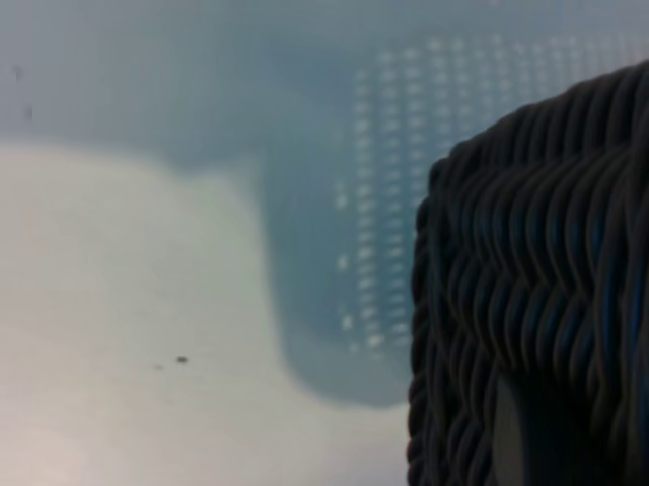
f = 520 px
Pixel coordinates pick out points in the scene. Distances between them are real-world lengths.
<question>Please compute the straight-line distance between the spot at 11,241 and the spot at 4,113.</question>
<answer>44 millimetres</answer>
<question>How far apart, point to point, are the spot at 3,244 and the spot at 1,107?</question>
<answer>47 millimetres</answer>
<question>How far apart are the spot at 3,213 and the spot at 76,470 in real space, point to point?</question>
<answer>100 millimetres</answer>
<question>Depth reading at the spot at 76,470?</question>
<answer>200 millimetres</answer>
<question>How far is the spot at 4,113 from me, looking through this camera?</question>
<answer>181 millimetres</answer>
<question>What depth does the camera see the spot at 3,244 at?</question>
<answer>185 millimetres</answer>
